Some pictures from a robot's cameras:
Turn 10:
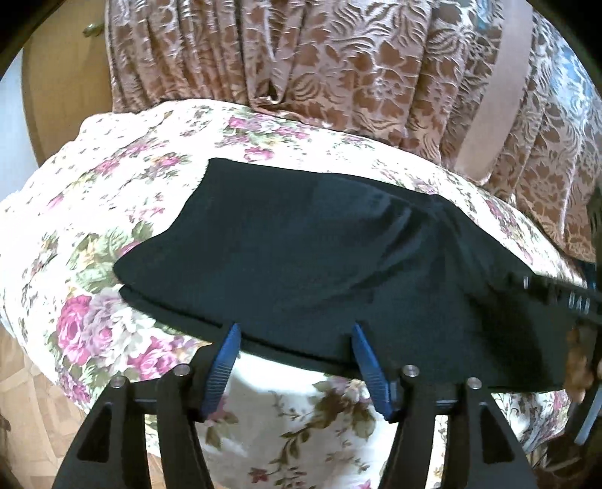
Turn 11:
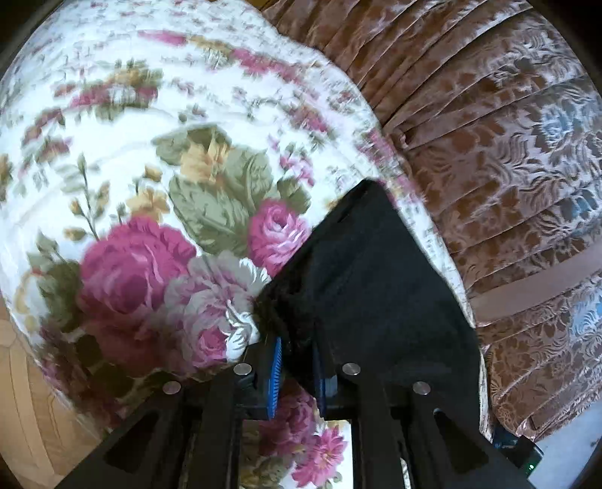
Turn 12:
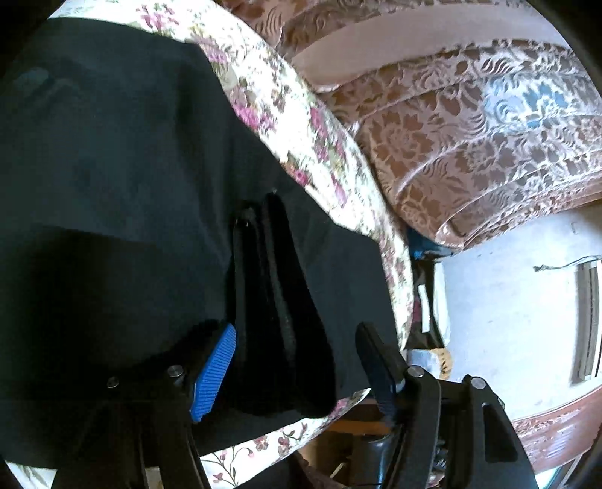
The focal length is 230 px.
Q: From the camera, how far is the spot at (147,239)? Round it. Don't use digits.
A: Four inches.
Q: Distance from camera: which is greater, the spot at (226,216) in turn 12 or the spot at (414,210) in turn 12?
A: The spot at (414,210) in turn 12.
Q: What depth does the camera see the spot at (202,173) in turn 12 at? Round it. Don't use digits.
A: Five inches.
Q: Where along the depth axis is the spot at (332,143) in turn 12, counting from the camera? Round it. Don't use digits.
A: Sixteen inches.
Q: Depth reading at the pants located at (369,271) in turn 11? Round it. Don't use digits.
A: Seven inches.
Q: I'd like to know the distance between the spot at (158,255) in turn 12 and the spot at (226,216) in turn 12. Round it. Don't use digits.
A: Two inches.
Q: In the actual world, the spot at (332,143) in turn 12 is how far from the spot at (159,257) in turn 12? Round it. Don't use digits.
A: Sixteen inches.
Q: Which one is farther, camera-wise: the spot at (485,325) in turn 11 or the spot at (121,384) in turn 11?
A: The spot at (485,325) in turn 11.
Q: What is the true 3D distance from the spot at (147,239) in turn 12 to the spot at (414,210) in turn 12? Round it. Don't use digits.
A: Twenty-nine inches.
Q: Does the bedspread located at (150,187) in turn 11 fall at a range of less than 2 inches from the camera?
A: No.
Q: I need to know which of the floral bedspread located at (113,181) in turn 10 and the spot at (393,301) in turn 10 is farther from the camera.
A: The floral bedspread located at (113,181) in turn 10.
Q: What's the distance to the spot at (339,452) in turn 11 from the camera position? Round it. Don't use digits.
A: Four inches.
